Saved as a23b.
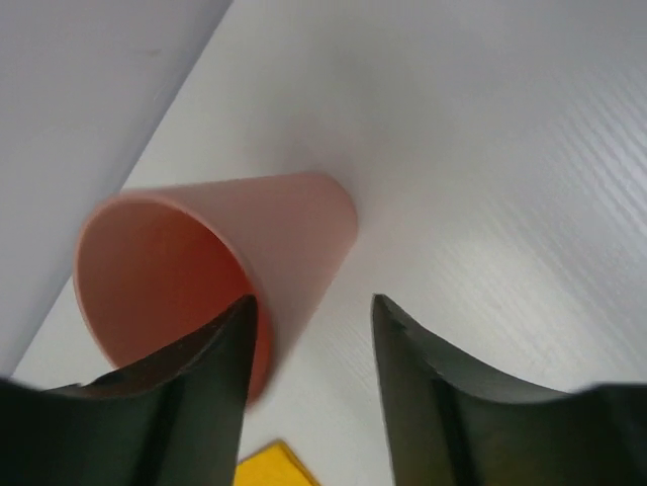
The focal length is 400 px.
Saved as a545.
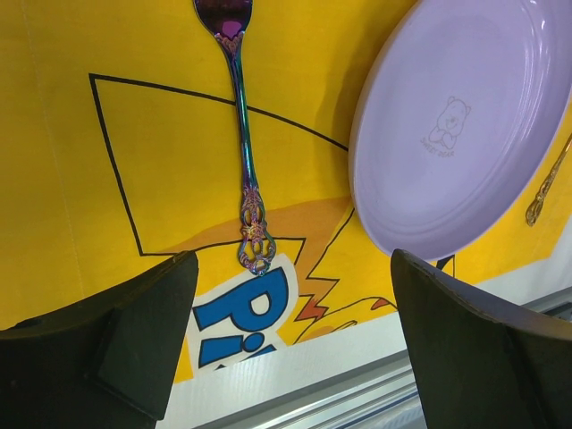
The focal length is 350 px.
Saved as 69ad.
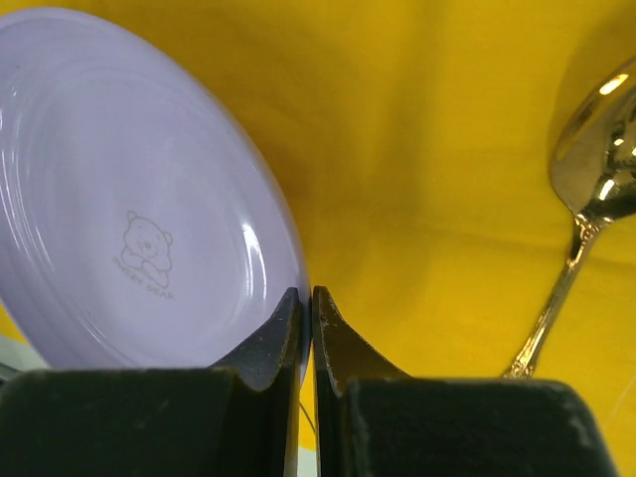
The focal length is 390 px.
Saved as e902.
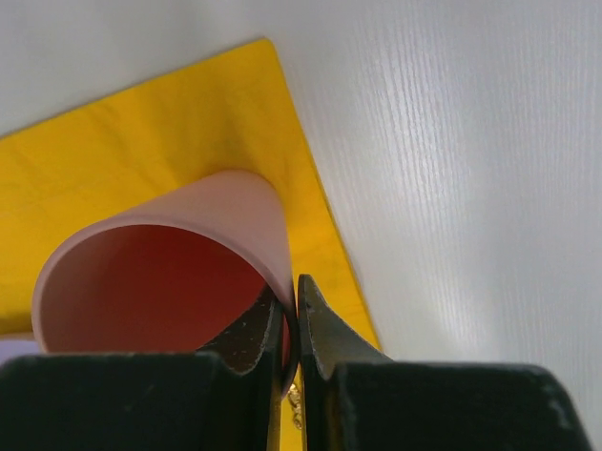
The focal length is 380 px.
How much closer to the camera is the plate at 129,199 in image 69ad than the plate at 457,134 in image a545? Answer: 0.074 metres
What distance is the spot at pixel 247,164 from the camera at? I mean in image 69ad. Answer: 0.148 metres
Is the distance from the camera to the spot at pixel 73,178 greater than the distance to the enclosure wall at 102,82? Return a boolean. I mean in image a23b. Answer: True
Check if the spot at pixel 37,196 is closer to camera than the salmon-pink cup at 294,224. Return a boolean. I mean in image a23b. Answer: False
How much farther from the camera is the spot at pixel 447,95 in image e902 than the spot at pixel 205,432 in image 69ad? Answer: 0.180 metres
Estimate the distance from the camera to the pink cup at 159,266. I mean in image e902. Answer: 0.180 metres
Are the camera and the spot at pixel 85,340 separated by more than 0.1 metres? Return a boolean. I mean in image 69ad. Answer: True
